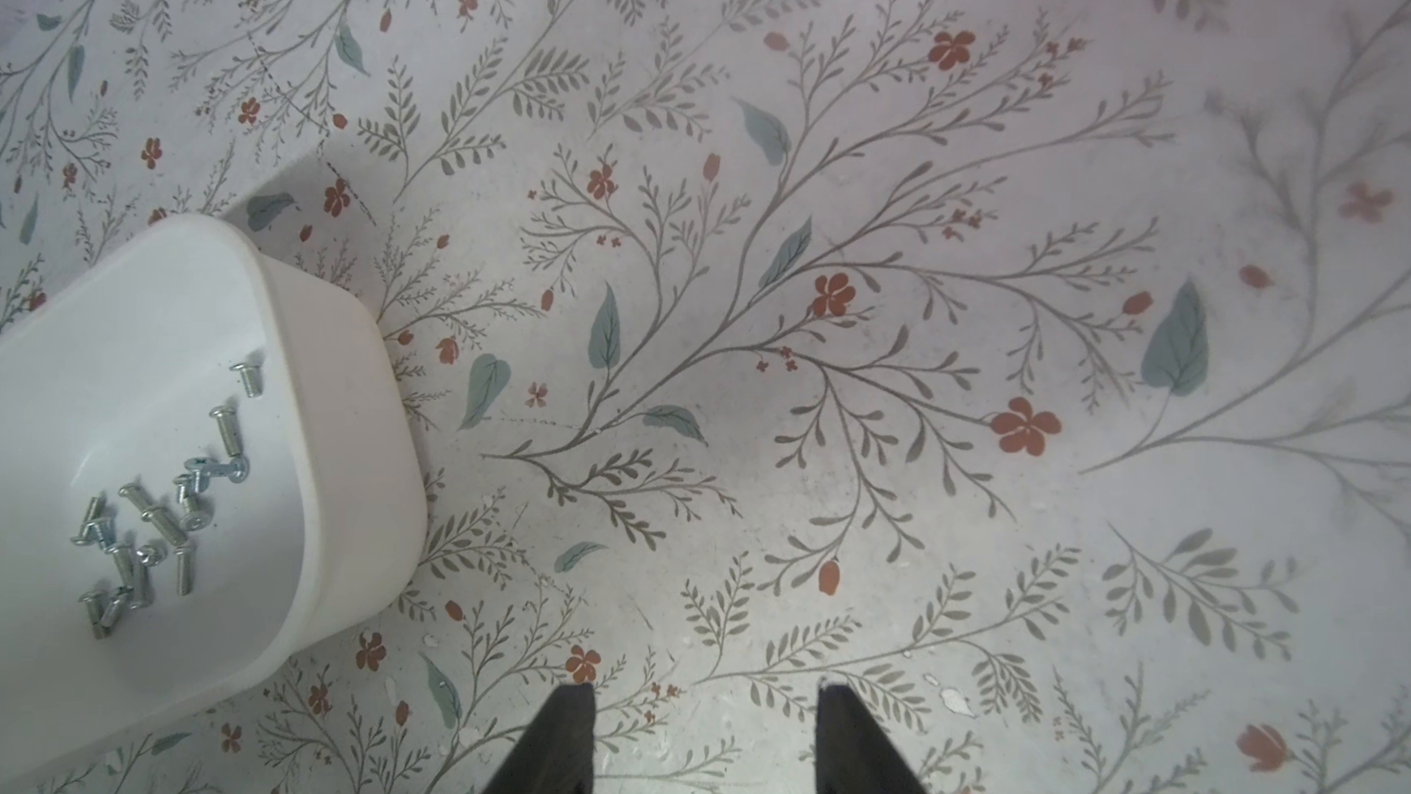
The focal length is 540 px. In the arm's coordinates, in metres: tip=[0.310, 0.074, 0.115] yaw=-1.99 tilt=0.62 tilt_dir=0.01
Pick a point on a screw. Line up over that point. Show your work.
Screw: at (245, 369)
Where the gripper would land: (788, 589)
Error right in the image ≈ -0.260 m
Error up in the image ≈ 0.081 m
Image right, in the arm's axes = (cos(yaw), sin(yaw)) = (cos(-1.99), sin(-1.99)) = (-0.407, -0.913)
Image up, in the arm's axes = (-sin(yaw), cos(yaw)) = (0.913, -0.407)
Move = error right × image right + error up × image up = -0.260 × (-0.407, -0.913) + 0.081 × (0.913, -0.407) = (0.180, 0.204) m
Target = tip + move = (0.310, 0.074) + (0.180, 0.204) = (0.490, 0.278) m
Distance to move = √(0.180² + 0.204²) = 0.272 m
Lined up before the move (within 0.02 m)? 0.272 ≥ 0.02, so no
